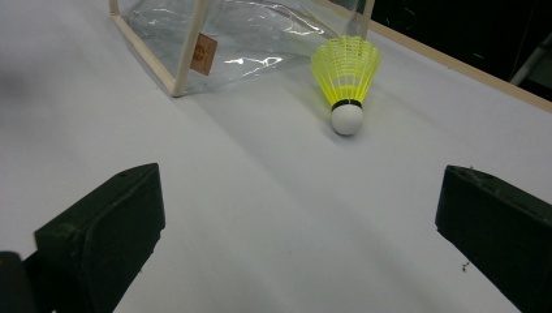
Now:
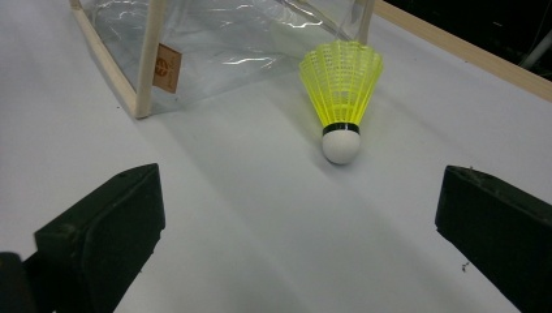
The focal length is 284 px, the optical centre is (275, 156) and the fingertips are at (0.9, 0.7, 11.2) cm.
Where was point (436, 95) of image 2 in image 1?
[425, 91]
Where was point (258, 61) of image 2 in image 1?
[273, 58]
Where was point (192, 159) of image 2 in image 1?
[222, 129]
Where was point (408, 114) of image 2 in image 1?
[401, 103]
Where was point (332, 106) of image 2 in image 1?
[339, 87]
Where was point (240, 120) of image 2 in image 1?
[261, 101]
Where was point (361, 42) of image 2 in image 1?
[362, 38]
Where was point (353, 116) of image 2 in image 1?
[357, 95]
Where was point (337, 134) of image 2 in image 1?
[344, 108]
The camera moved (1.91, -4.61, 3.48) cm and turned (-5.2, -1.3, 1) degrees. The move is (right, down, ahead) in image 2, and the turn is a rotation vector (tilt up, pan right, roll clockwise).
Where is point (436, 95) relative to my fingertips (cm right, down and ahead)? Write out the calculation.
In image 1: (425, 91)
Lens distortion: small
Without the rotation = (425, 91) rotated by (5.2, 1.3, -1) degrees = (436, 59)
Disparity in y = 59 - 95 = -36 px
Pixels from centre = 59 - 156 = -97 px
Depth = (focal length × move down - pixels from centre × move ahead) / disparity = (284 × (-4.61) - (-97) × 3.48) / (-36) = (-1309.24 - (-337.56)) / (-36) = -971.68 / (-36) = 27.0 cm
Right of the camera ≈ 15.5 cm
Down from the camera ≈ -5.8 cm
Offset = (right, down, depth) - fingertips = (15.5, -5.8, 27.0) - (0.9, 0.7, 11.2) = (14.6, -6.5, 15.8) cm
Between the fingers? no
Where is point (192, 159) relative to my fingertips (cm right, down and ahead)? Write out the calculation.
In image 1: (222, 129)
Lens distortion: small
Without the rotation = (222, 129) rotated by (5.2, 1.3, -1) degrees = (227, 104)
Disparity in y = 104 - 159 = -55 px
Pixels from centre = 104 - 156 = -52 px
Depth = (focal length × move down - pixels from centre × move ahead) / disparity = (284 × (-4.61) - (-52) × 3.48) / (-55) = (-1309.24 - (-180.96)) / (-55) = -1128.28 / (-55) = 20.5 cm
Right of the camera = (x - centre x) × depth / focal length = (192 - 275) × 20.5 / 284 = -6.0 cm
Down from the camera = (y - centre y) × depth / focal length = (159 - 156) × 20.5 / 284 = 0.2 cm
Offset = (right, down, depth) - fingertips = (-6.0, 0.2, 20.5) - (0.9, 0.7, 11.2) = (-6.9, -0.5, 9.3) cm
Between the fingers? no
